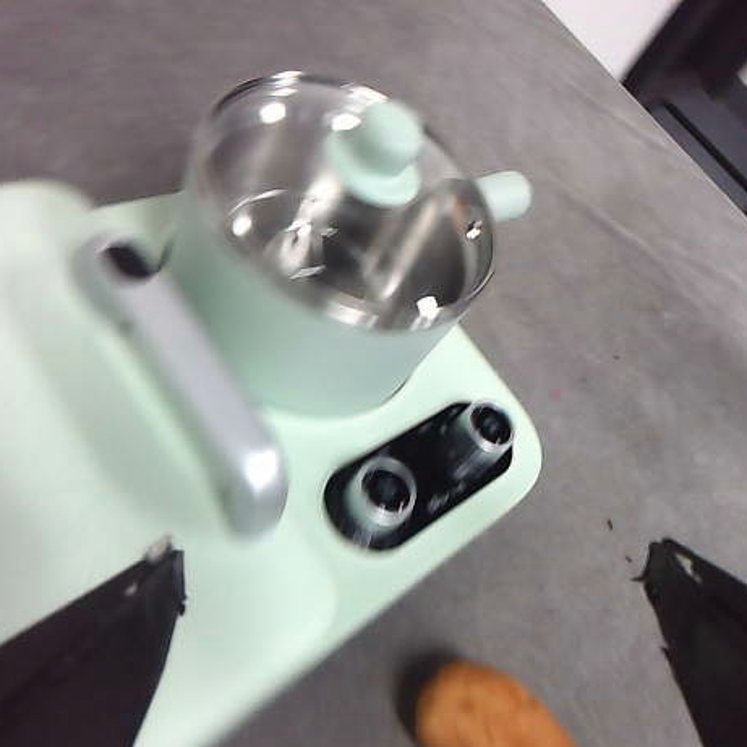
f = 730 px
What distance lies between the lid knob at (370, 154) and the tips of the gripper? 0.253 m
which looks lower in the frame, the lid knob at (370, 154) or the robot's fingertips the robot's fingertips
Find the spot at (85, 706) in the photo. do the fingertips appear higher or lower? higher
